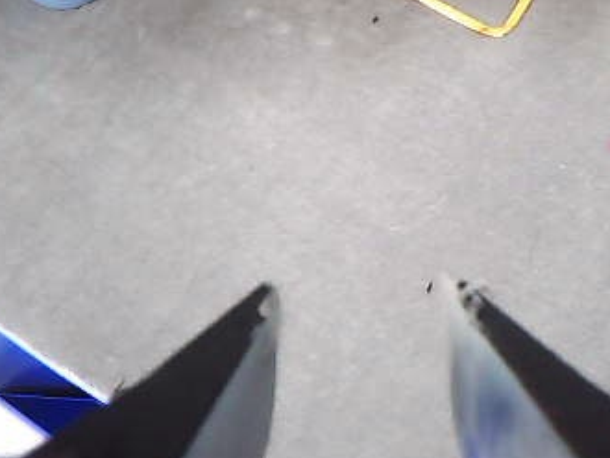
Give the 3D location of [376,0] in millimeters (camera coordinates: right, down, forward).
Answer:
(42, -137, 487)

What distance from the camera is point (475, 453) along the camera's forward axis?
11.5 cm

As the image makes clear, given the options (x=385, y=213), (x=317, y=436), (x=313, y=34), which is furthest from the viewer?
(x=313, y=34)

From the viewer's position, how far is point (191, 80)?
1.573 ft

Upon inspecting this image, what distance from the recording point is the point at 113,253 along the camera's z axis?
0.452 m

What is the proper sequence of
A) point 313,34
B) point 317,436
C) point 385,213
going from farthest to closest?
point 313,34 → point 385,213 → point 317,436

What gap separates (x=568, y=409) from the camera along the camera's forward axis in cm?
9.2

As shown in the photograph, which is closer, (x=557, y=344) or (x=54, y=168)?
(x=557, y=344)

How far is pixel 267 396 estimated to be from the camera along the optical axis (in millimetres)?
123

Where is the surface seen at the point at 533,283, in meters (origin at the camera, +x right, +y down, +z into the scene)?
(0.119, 0.029, 0.431)

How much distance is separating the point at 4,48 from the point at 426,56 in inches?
9.62

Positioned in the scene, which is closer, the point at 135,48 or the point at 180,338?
the point at 180,338

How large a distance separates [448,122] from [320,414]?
0.561 ft

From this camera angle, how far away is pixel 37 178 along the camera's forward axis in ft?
1.532

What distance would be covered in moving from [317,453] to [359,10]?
0.249 m

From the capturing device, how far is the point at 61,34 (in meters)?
0.494

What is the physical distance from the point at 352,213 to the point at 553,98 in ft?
0.437

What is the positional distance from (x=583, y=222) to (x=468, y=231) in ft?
0.203

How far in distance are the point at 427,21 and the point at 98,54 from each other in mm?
193

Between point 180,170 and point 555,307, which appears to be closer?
point 555,307

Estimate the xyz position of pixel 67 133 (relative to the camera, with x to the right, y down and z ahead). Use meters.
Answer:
(-0.132, -0.054, 0.474)

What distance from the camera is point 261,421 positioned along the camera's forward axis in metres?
0.121

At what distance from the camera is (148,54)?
48.6 centimetres
